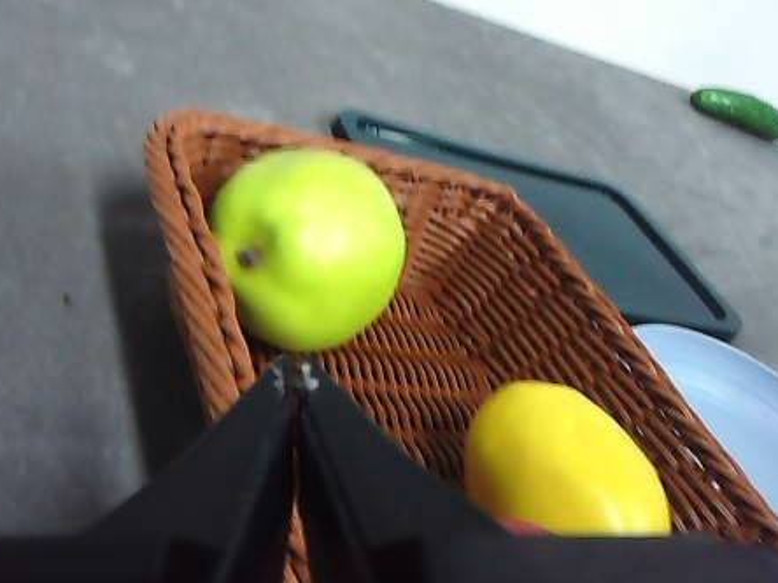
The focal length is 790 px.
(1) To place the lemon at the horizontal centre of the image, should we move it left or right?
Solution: left
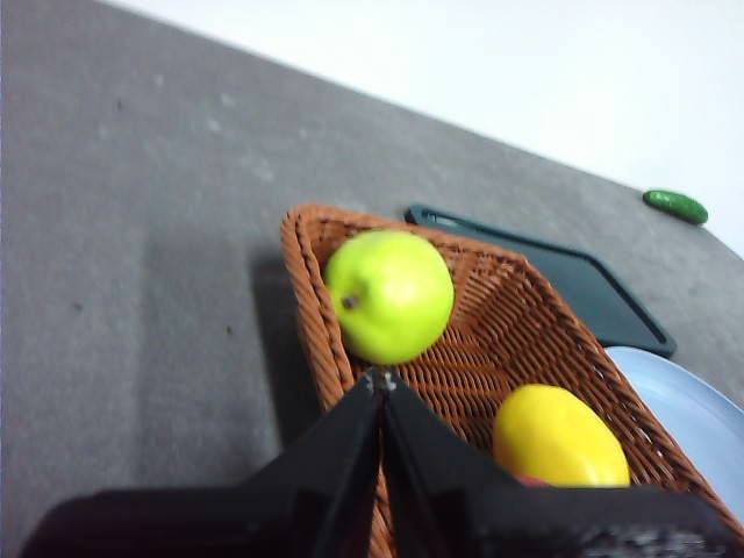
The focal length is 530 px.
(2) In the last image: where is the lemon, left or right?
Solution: right
